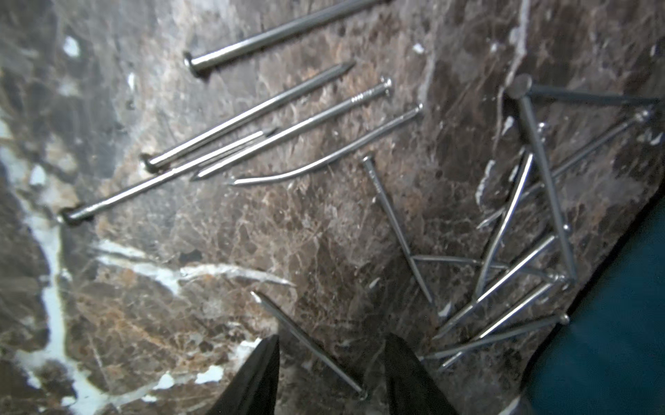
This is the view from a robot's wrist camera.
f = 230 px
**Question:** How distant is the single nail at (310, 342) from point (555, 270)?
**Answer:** approx 4.7 inches

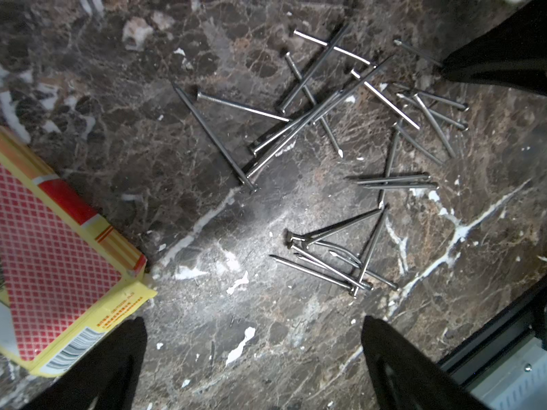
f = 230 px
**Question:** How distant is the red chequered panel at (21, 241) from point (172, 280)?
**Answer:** approx 2.9 inches

